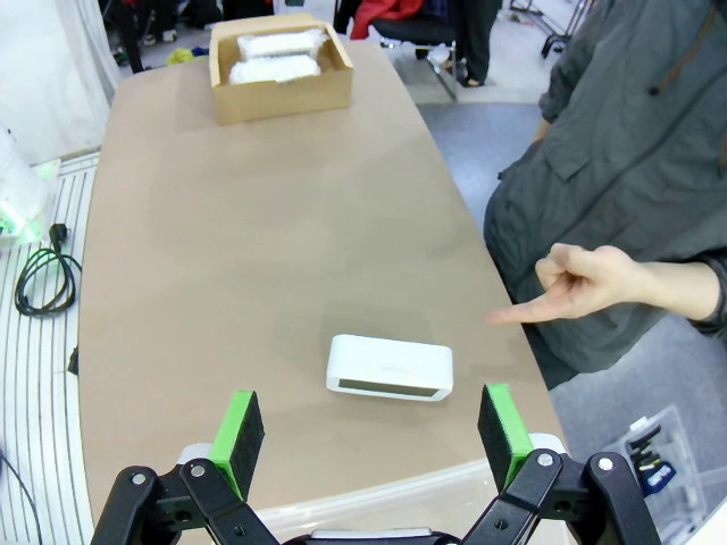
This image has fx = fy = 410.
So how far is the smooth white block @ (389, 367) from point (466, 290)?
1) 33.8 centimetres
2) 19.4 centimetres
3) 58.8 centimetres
2
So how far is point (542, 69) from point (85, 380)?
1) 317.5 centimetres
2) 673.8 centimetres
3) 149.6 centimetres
1
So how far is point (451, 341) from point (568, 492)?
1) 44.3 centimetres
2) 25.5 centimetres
1
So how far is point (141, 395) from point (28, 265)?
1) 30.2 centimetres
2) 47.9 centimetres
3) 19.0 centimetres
2
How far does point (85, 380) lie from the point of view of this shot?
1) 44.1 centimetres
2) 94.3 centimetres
1
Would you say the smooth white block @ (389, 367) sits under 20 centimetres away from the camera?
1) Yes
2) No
2
